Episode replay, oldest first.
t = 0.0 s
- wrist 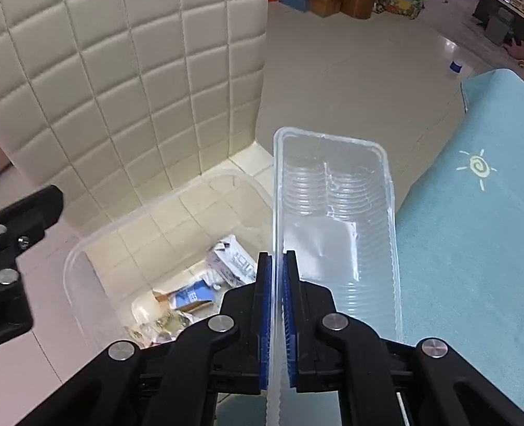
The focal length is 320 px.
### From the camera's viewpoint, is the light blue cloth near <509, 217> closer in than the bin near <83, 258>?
yep

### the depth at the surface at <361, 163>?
about 149 millimetres

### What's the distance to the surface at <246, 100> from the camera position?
about 496 millimetres

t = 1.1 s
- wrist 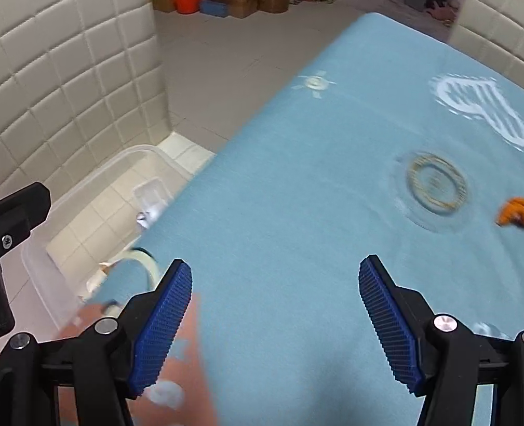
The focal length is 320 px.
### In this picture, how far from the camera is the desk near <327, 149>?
about 270 millimetres

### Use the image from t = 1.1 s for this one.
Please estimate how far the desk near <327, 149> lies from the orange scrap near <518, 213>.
about 194 millimetres

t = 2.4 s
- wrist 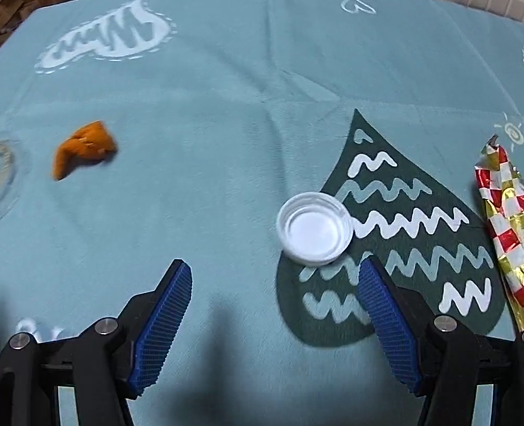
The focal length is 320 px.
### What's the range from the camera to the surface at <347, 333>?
about 150 millimetres

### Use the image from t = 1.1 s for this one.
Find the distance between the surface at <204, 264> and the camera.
about 213 millimetres

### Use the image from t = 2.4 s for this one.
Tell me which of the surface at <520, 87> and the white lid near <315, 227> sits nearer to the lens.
the white lid near <315, 227>

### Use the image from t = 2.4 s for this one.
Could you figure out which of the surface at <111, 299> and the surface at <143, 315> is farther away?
the surface at <111, 299>

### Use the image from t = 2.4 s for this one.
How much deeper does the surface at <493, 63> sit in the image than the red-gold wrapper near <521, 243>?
about 120 millimetres

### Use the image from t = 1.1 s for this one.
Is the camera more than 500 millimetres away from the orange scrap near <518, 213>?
nope

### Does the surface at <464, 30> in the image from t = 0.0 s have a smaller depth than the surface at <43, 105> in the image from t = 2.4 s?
nope

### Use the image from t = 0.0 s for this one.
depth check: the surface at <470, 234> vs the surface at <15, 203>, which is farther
the surface at <470, 234>

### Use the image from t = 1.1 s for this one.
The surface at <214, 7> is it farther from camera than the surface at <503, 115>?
yep

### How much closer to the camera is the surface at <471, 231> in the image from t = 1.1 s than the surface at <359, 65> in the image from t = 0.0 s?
1303 millimetres

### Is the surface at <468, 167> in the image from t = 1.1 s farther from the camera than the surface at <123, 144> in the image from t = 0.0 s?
nope

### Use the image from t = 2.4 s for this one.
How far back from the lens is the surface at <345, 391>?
about 136 millimetres

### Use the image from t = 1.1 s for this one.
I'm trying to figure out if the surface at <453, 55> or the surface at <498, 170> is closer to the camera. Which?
the surface at <498, 170>

